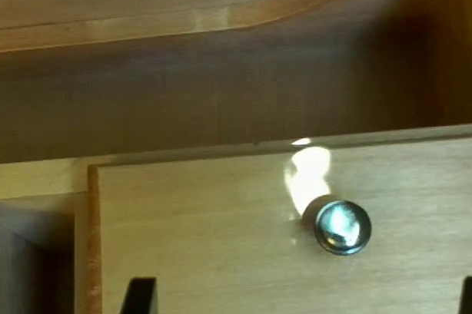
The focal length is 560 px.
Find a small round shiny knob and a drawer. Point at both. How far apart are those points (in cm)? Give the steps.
Small round shiny knob: at (341, 227), depth ≈ 21.9 cm
Drawer: at (280, 309), depth ≈ 22.6 cm
Gap in the image plane ≈ 4.0 cm
Depth gap = 22.6 - 21.9 = 0.7 cm
Total distance = sqrt(gap in the image plane^2 + depth gap^2) = sqrt(4.0^2 + 0.7^2) = 4.1 cm
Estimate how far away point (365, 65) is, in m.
0.422
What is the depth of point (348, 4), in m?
0.385
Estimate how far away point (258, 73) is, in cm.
43.0
